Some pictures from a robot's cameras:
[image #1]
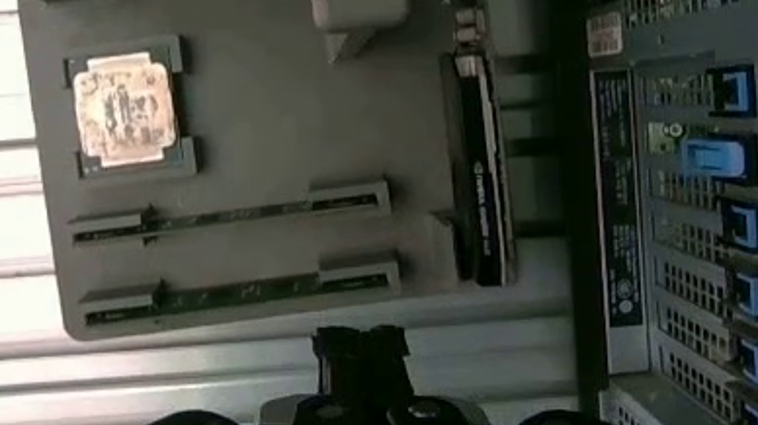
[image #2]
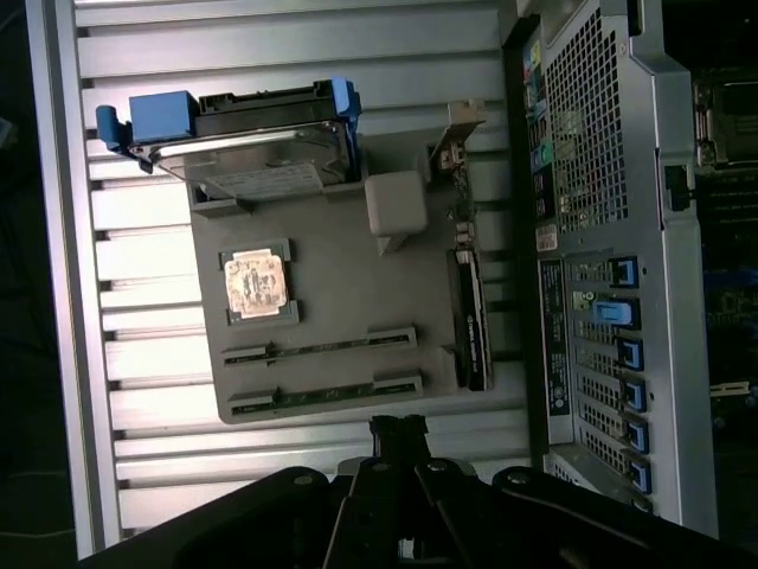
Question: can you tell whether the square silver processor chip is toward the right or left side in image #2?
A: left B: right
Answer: A

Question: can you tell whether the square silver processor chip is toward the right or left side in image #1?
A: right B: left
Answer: B

